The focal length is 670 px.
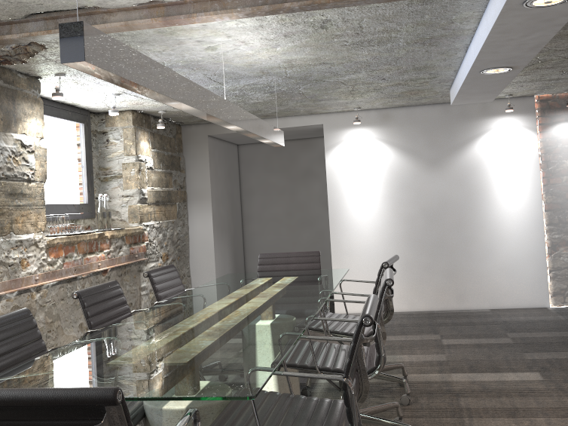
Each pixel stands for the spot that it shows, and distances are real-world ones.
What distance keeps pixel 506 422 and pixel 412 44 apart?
226cm

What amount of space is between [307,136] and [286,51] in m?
4.18

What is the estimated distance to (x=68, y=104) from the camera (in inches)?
220

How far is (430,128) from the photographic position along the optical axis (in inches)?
274

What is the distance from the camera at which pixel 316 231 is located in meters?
8.57

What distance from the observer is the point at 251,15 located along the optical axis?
2981mm

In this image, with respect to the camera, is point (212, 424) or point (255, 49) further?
point (255, 49)

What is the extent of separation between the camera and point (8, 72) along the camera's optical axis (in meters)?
4.13

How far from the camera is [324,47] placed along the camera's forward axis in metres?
4.07

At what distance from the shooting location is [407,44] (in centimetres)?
415

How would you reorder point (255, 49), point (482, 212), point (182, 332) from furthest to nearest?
point (482, 212) → point (255, 49) → point (182, 332)

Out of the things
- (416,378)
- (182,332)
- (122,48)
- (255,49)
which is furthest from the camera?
(416,378)

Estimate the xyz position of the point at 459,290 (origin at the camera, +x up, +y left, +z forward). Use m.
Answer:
(-0.80, -1.81, 6.95)

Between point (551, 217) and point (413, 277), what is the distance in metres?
1.48

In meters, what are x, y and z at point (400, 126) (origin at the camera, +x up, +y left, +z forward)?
(0.91, -1.23, 7.01)

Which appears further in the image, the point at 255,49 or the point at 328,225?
the point at 328,225

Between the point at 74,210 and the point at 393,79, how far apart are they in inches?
113

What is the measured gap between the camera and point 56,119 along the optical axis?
17.9 feet

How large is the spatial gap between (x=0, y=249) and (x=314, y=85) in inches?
107

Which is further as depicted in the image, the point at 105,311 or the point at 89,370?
the point at 105,311

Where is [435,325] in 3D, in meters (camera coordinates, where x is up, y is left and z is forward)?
(-1.03, -1.40, 6.23)

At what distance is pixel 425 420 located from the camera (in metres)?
3.64

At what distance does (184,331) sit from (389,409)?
4.28 ft
